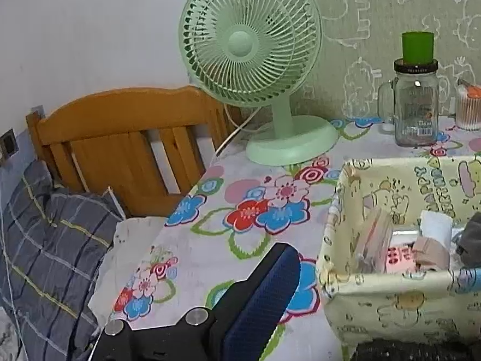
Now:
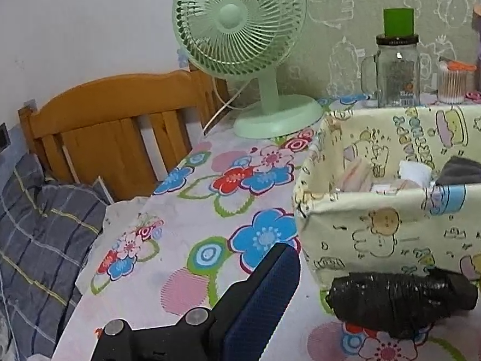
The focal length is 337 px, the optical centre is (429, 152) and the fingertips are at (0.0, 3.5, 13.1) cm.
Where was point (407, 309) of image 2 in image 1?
out of view
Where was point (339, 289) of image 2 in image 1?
[363, 354]
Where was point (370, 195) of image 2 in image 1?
[397, 278]
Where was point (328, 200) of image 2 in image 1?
[354, 283]
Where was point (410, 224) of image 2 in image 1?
[435, 300]
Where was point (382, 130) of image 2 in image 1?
[403, 181]
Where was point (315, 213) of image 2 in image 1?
[340, 294]
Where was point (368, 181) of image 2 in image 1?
[389, 232]
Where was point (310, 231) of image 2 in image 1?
[335, 304]
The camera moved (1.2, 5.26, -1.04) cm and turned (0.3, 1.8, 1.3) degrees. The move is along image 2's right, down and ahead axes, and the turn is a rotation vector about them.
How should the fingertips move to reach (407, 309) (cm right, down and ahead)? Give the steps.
Same point in image 1: out of view, so can't triangulate
Depth ≈ 20.6 cm
Right of the camera ≈ -1.5 cm
Down from the camera ≈ 10.4 cm
From the fingertips = (right, down, depth) − fingertips = (-1.5, 10.4, 20.6) − (0.0, 3.5, 13.1) = (-1.5, 6.9, 7.5) cm
Is that point where the fingertips would close? no
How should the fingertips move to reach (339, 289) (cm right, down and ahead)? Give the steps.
Same point in image 1: (363, 354)
Lens distortion: too large to triangulate
Depth ≈ 21.6 cm
Right of the camera ≈ -6.3 cm
Down from the camera ≈ 9.5 cm
From the fingertips = (right, down, depth) − fingertips = (-6.3, 9.5, 21.6) − (0.0, 3.5, 13.1) = (-6.3, 6.0, 8.5) cm
Is that point where the fingertips would close? no
